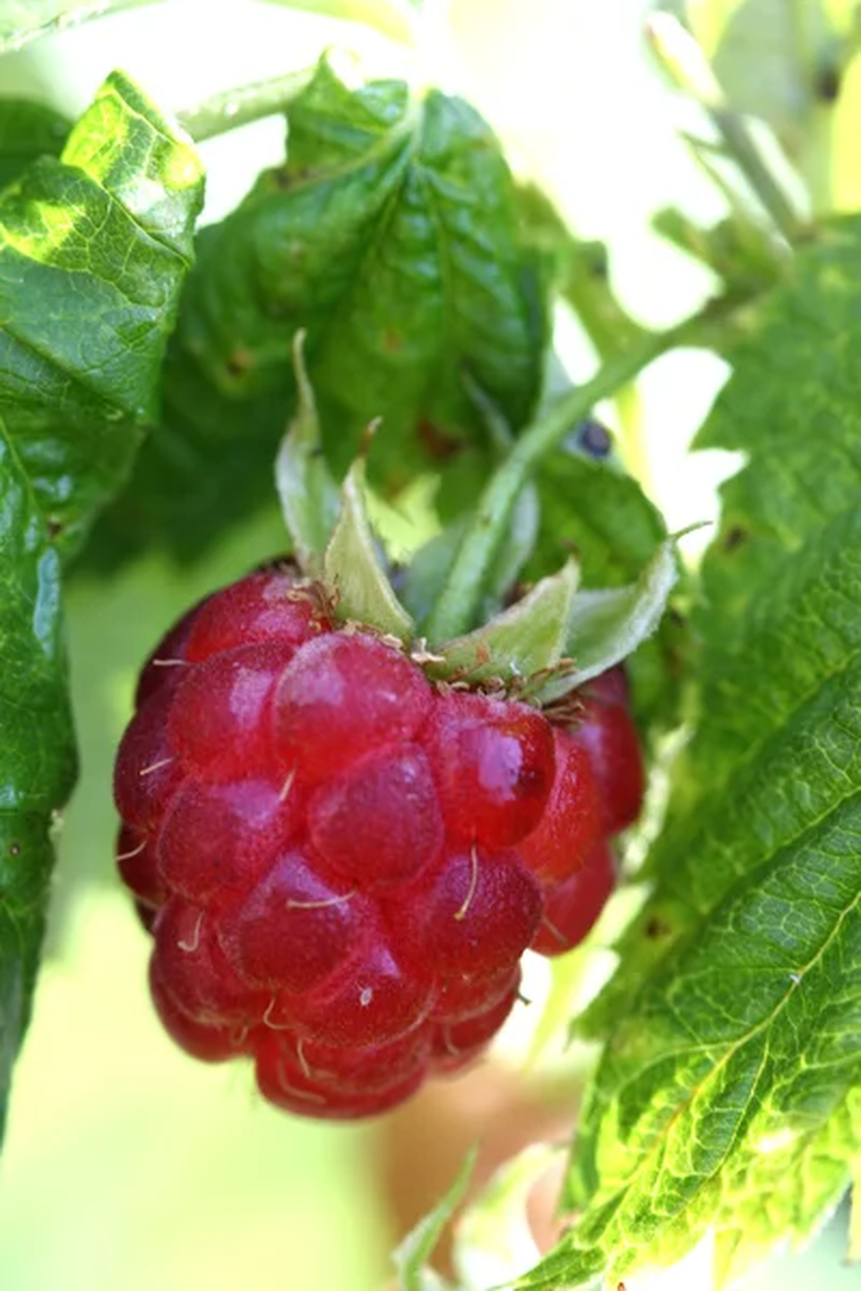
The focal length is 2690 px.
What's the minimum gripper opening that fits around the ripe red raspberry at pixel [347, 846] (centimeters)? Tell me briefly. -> Probably around 1.9 centimetres.
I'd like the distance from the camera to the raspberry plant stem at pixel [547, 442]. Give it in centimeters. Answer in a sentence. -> Its depth is about 10.6 centimetres.
